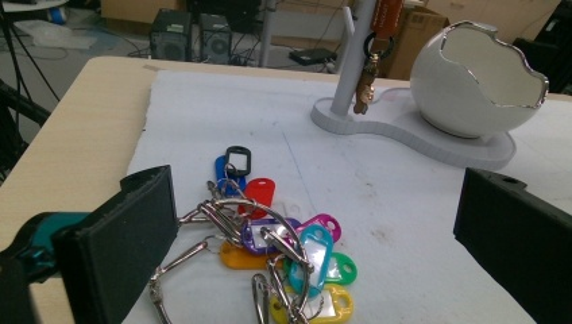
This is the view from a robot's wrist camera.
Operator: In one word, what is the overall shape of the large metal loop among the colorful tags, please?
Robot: Round
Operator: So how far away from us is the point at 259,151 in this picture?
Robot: Around 27.1 cm
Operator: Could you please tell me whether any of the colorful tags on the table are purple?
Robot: Yes, there is a purple tag in the bunch.
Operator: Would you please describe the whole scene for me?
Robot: A bunch of colorful tags with metal rings and clips lies on a white sheet covering a wooden table, between two dark gripper fingers. Behind it, a white bowl with a jagged, silvery rim sits on a light grey stand, and a brown strap with a metal clip hangs from the stand's post. Cardboard boxes, black speakers and cables can be seen in the background.
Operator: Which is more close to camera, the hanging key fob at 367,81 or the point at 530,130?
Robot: The hanging key fob at 367,81
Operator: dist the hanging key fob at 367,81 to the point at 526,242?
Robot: Around 24.6 cm
